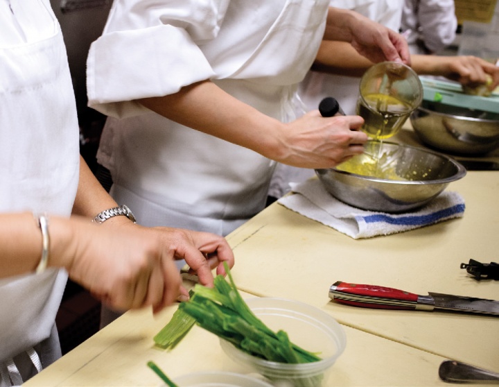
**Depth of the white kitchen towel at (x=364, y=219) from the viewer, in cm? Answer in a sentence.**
The white kitchen towel at (x=364, y=219) is at a depth of 143.2 cm.

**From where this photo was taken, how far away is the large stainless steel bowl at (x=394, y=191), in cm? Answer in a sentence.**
The distance from the camera to the large stainless steel bowl at (x=394, y=191) is 143.7 cm.

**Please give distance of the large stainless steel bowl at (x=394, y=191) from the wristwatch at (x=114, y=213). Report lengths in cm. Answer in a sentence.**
Going straight from the large stainless steel bowl at (x=394, y=191) to the wristwatch at (x=114, y=213) covers 48.3 cm.

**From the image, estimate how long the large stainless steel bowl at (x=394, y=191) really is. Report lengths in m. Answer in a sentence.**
The length of the large stainless steel bowl at (x=394, y=191) is about 0.251 m.

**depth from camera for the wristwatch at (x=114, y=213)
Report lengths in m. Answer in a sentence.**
The camera is separated from the wristwatch at (x=114, y=213) by 1.299 m.

